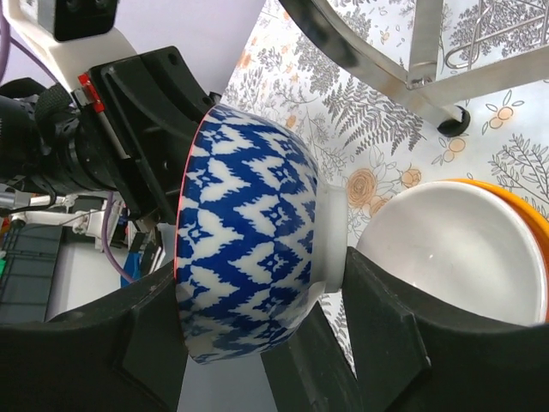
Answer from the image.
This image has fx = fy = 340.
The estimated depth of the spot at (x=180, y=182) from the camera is 21.0 centimetres.
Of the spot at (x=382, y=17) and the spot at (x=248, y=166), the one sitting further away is the spot at (x=382, y=17).
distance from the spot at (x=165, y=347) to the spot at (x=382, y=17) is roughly 38.1 centimetres
